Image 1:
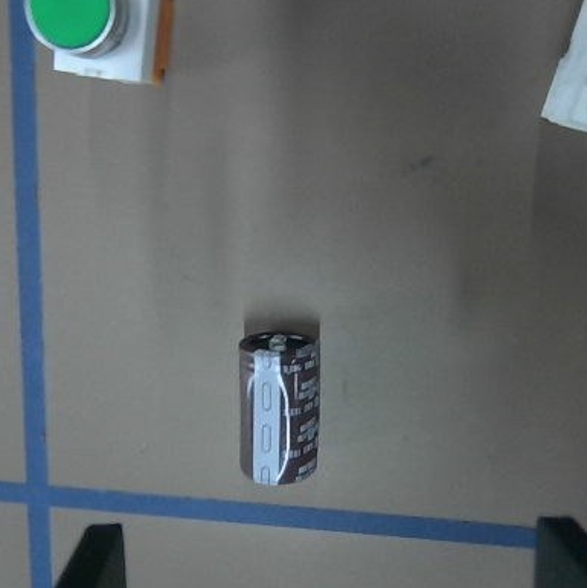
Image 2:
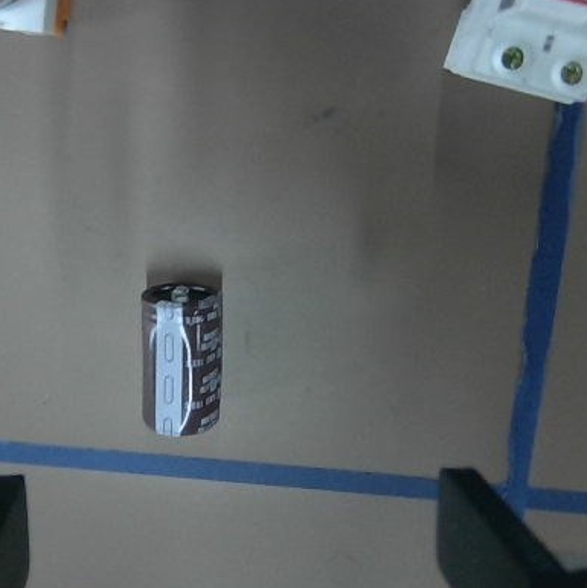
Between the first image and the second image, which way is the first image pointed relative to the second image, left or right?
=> Left
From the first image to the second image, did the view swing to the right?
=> Yes
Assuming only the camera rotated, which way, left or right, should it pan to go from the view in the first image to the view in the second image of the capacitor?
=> Right
